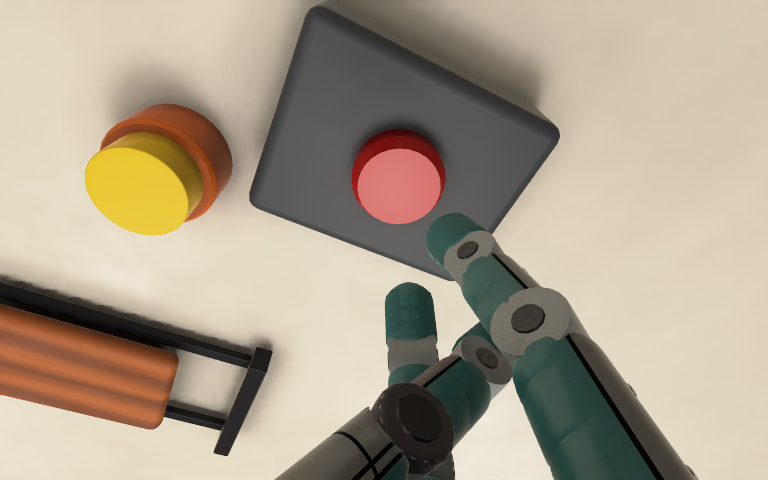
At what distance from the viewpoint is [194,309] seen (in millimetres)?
358

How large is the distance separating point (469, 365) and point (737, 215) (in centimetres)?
33.3

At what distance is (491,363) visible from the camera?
92 mm

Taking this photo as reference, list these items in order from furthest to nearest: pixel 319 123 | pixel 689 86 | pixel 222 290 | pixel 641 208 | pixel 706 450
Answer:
1. pixel 706 450
2. pixel 222 290
3. pixel 641 208
4. pixel 689 86
5. pixel 319 123

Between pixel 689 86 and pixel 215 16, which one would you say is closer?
pixel 215 16

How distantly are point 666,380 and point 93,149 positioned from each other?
1.768 feet

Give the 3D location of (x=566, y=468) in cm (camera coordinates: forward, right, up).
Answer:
(5.3, 2.4, -3.0)

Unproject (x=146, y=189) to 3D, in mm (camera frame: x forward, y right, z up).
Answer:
(229, -133, 28)

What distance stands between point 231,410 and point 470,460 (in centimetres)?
28.8

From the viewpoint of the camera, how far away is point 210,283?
34.2 cm

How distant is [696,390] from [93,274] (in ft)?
1.90

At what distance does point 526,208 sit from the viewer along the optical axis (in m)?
0.30

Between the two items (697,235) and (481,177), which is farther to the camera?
(697,235)

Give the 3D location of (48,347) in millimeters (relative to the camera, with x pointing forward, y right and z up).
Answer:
(333, -274, -88)

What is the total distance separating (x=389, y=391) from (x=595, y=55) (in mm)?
255

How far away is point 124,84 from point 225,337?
8.80 inches

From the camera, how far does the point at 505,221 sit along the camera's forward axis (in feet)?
1.01

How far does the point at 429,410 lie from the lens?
0.07 m

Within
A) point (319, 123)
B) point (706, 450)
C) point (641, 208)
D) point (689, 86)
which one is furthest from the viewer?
point (706, 450)

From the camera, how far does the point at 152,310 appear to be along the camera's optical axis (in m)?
0.36

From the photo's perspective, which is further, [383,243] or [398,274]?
[398,274]

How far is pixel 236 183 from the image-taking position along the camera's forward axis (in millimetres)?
292

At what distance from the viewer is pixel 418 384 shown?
0.263ft
